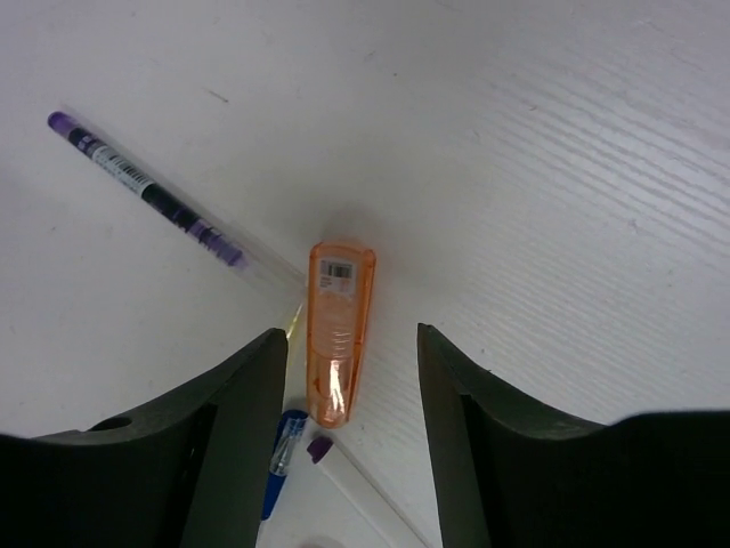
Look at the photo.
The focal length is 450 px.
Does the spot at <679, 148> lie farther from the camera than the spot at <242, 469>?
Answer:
yes
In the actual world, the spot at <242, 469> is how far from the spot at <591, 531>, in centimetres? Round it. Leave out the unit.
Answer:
7
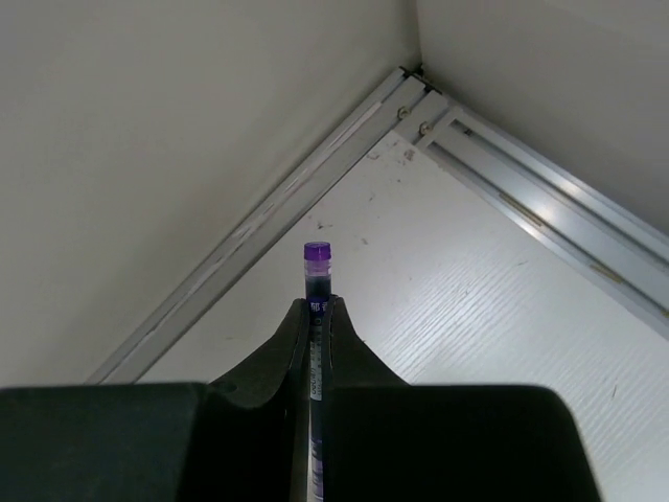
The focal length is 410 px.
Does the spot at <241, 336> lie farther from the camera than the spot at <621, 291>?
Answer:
yes
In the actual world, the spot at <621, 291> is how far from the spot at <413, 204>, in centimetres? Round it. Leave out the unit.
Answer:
17
